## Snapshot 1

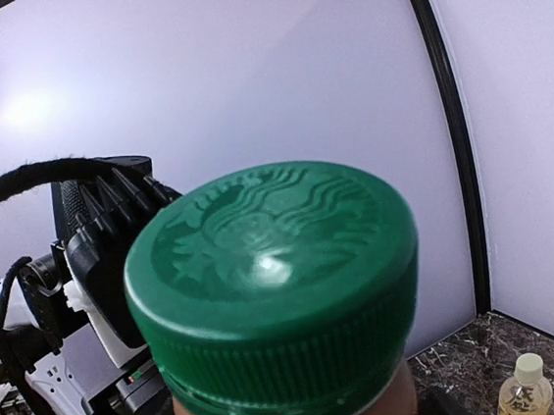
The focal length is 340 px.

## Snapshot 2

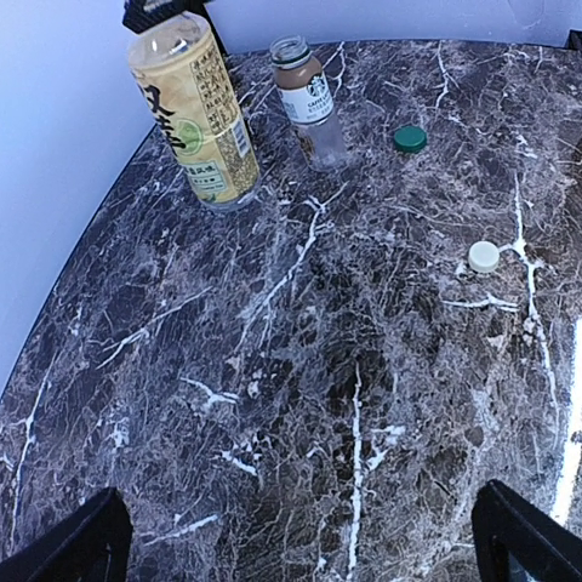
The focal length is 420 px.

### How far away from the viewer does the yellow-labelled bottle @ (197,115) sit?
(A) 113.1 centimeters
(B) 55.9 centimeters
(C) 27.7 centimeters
(C) 27.7 centimeters

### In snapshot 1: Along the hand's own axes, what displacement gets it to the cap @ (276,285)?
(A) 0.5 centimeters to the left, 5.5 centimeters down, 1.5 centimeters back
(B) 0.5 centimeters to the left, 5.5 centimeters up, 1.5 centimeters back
(B) 0.5 centimeters to the left, 5.5 centimeters up, 1.5 centimeters back

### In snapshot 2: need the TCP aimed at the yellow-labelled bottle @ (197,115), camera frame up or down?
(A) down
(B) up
(B) up

